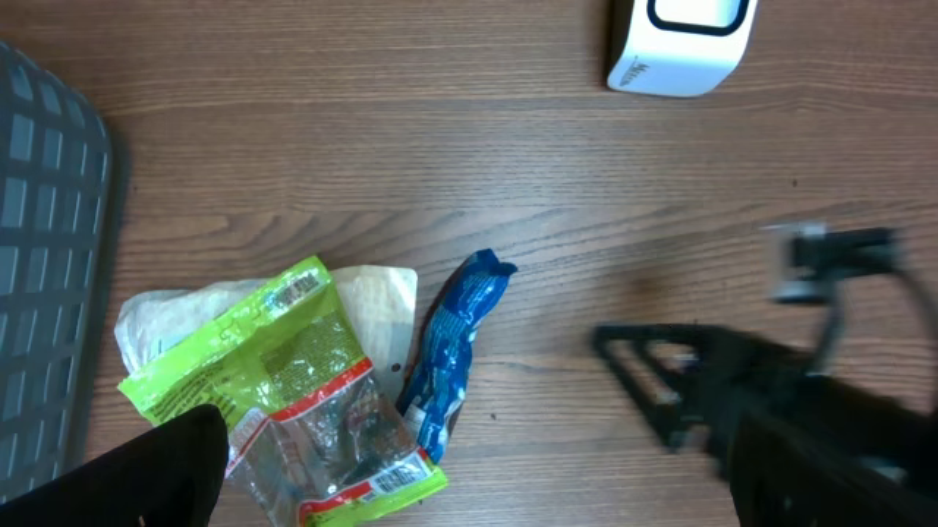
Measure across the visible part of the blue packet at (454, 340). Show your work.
Physical size ≈ 15.3 cm
Opposite edges: (416, 437), (490, 249)
Size in the image = √((490 − 416)² + (437 − 249)²) = 202 px
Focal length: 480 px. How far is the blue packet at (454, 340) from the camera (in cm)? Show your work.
Depth = focal length × physical size ÷ size in the image = 480 × 15.3 ÷ 202 = 36.4 cm
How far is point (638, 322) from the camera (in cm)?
39.9
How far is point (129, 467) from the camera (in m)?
0.07
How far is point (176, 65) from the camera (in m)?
0.37
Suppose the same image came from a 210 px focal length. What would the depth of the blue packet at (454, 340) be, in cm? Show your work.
Depth = focal length × physical size ÷ size in the image = 210 × 15.3 ÷ 202 = 15.9 cm
